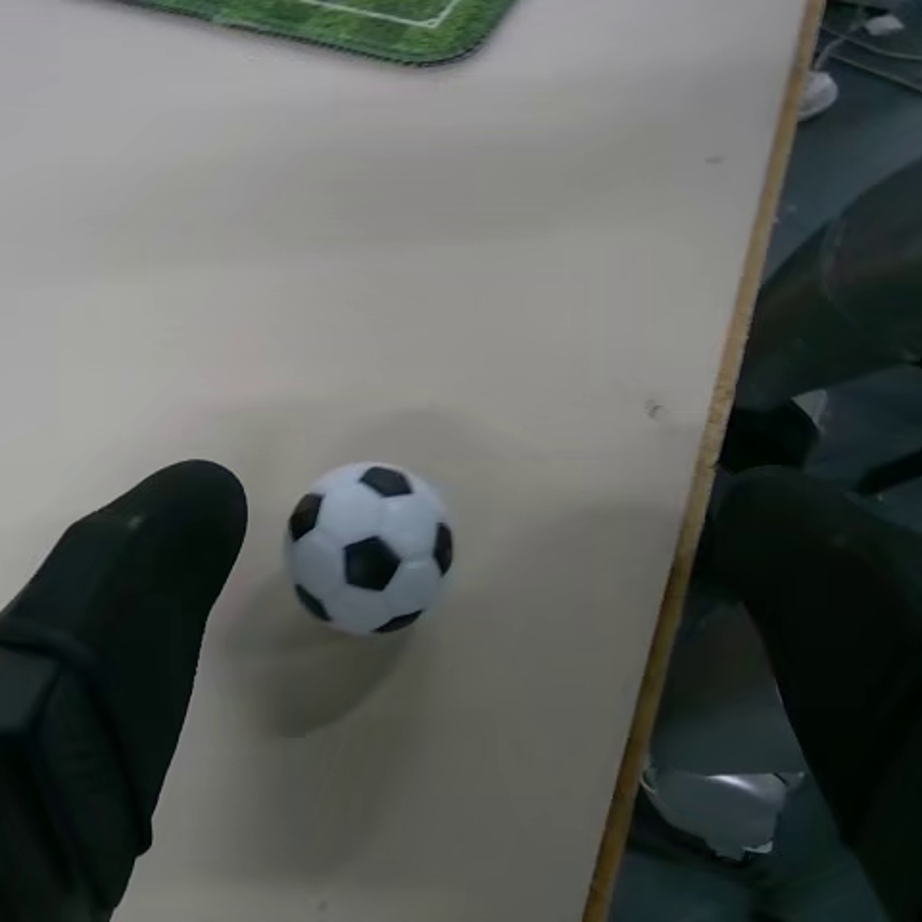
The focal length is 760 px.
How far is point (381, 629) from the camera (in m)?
0.106
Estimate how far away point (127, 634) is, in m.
0.068
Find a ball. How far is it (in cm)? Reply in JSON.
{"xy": [367, 548], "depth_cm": 10.1}
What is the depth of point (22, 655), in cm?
6.2
